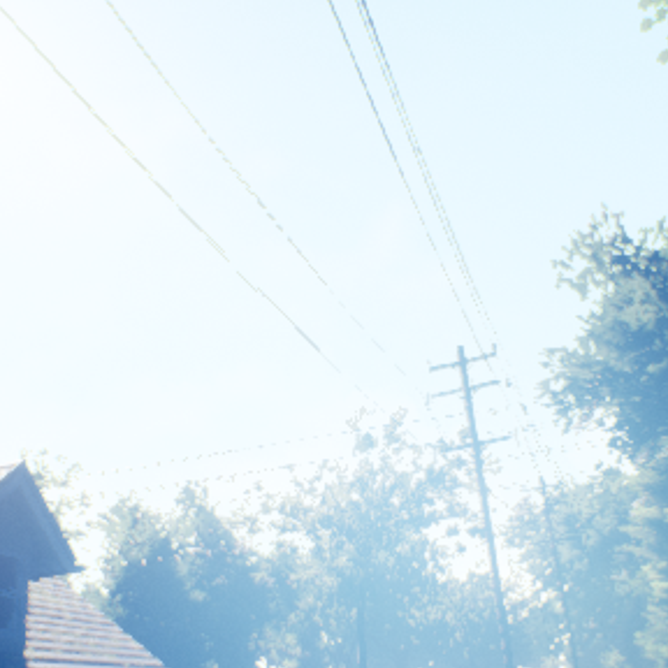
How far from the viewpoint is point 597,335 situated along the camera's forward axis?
4933 cm

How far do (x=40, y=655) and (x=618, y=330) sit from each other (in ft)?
143

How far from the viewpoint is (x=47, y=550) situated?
44.9ft

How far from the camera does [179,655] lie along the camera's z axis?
62.4 meters

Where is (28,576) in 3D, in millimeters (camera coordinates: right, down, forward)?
(-5527, 4504, 13309)

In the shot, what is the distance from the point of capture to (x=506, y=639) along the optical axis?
17.5 meters

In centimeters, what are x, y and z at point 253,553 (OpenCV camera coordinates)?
(-849, 2405, 7774)

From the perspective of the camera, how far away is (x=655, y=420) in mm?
42822

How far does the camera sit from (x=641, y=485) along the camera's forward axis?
61.8 metres

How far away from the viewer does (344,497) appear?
4577 cm

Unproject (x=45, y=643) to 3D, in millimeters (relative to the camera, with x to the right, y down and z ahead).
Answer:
(-5433, 5929, 13614)

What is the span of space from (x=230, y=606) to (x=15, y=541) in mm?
63468

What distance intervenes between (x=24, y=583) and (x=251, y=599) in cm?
6401

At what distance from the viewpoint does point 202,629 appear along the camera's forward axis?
66.5 metres

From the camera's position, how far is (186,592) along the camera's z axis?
225 ft
